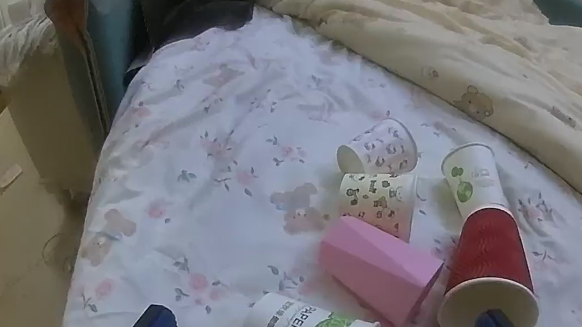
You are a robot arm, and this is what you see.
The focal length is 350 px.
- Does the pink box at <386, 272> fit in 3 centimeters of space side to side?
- No.
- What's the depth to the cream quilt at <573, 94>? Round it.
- About 53 centimeters.
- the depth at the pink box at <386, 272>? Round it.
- About 27 centimeters.
